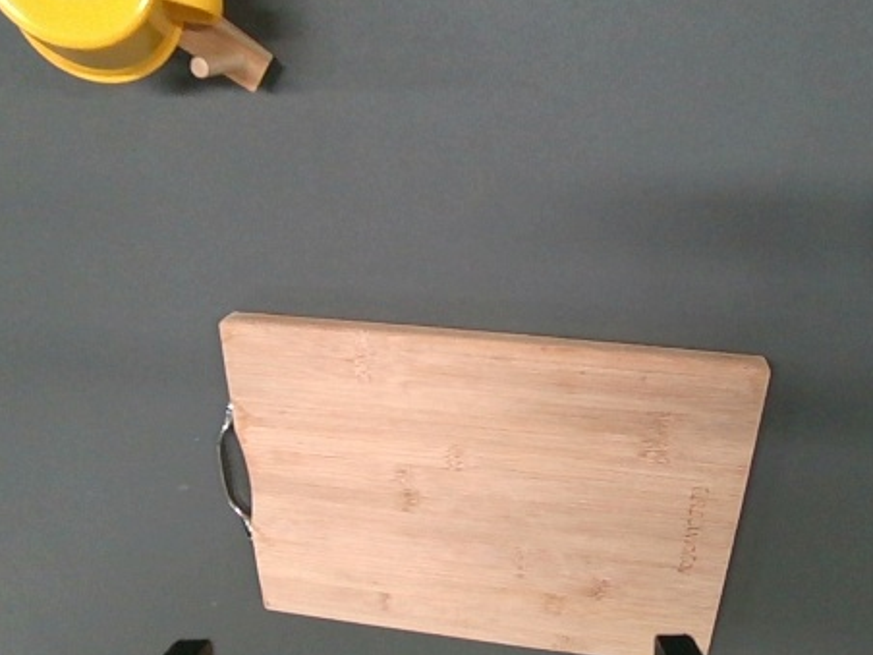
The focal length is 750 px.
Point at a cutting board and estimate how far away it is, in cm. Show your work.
Pixel: (532, 491)
Endpoints: (248, 467), (739, 512)
Size in the image = √((739 - 248)² + (512 - 467)²) = 493 px
Physical size ≈ 32.3 cm
Depth = focal length × physical size / size in the image = 750 × 32.3 / 493 = 49.1 cm
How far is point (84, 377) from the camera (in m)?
0.515
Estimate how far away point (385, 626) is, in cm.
57.5
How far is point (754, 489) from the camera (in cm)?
47.0
